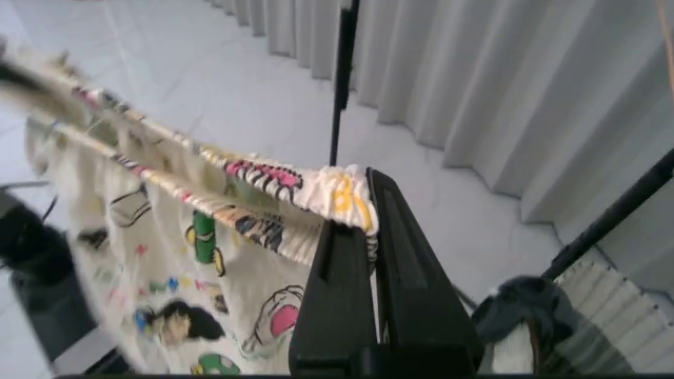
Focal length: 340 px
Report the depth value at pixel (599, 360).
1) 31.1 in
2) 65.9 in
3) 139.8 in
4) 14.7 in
1
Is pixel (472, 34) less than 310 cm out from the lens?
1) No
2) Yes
2
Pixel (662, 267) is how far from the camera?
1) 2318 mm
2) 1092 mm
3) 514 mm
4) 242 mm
2
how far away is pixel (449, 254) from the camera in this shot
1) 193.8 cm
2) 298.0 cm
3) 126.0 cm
3
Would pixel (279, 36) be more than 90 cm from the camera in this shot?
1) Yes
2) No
1
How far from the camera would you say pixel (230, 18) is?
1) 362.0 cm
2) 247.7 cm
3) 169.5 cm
2
